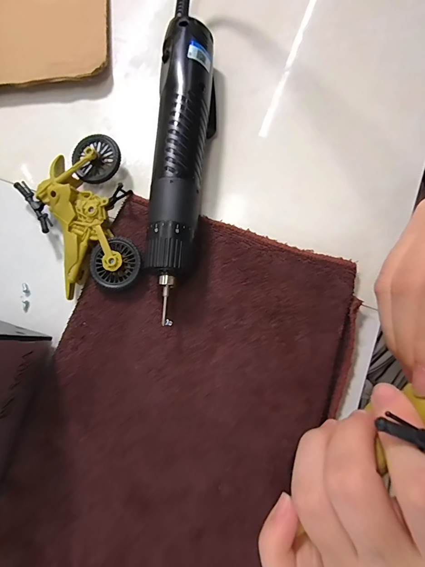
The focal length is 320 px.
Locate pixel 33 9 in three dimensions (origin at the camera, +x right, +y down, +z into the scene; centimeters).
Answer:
(-15.3, -23.4, 27.3)

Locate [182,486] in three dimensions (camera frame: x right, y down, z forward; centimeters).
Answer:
(-2.0, 13.3, 20.9)

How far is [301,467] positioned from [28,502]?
0.188 m

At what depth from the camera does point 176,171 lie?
21.5 cm

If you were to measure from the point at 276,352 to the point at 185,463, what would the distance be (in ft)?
0.314

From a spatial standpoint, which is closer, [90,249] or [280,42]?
[90,249]

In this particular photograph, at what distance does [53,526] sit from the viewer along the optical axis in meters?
0.206

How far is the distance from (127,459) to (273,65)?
0.327 metres

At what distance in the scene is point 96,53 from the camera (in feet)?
0.871

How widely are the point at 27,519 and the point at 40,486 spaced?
0.064 ft

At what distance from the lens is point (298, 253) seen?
235 millimetres

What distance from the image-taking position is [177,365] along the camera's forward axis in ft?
0.737

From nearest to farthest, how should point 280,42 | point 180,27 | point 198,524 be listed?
point 198,524 < point 180,27 < point 280,42

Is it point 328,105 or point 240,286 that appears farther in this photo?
point 328,105

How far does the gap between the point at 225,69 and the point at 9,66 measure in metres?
0.179

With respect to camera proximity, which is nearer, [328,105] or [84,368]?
[84,368]

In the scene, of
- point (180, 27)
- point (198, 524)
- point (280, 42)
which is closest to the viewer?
point (198, 524)

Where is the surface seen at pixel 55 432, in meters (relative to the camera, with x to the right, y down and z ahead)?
(-0.107, 0.101, 0.217)

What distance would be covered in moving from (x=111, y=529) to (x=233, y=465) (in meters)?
0.087

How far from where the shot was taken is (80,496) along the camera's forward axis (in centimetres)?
21.0

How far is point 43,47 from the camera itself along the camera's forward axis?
10.45 inches

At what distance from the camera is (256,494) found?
0.669 ft

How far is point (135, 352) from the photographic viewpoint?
0.227 m
